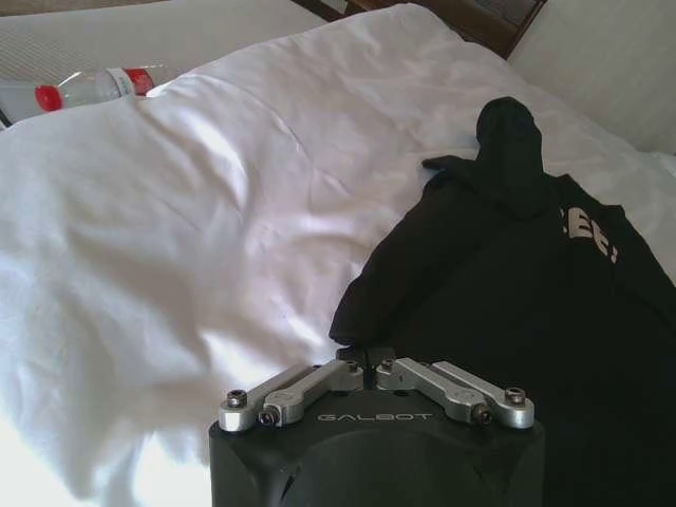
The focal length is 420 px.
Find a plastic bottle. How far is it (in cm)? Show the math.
Pixel: (88, 87)
Opposite edges: (35, 96), (167, 74)
Apparent size = sqrt((167 - 35)^2 + (96 - 74)^2) = 134 px
Actual size: about 18.9 cm
Distance = focal length * actual size / apparent size = 420 * 18.9 / 134 = 59.2 cm
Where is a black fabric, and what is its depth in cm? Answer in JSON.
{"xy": [524, 282], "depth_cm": 43.2}
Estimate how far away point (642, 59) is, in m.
2.985
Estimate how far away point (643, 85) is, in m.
3.063
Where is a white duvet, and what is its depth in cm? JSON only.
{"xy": [188, 229], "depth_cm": 29.8}
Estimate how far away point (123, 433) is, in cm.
20.4
